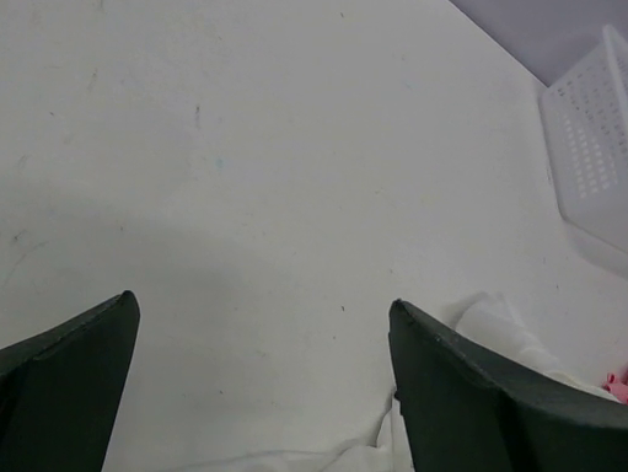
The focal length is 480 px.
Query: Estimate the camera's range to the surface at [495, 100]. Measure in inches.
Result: I'd say 23.7 inches.
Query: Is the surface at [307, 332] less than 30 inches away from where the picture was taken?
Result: Yes.
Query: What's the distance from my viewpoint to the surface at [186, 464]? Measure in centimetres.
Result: Somewhere near 23.6 centimetres.
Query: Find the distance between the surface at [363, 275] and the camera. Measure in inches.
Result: That's 14.2 inches.
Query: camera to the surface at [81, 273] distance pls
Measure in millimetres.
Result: Maybe 229 millimetres.
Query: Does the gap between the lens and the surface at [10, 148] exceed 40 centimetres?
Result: No.
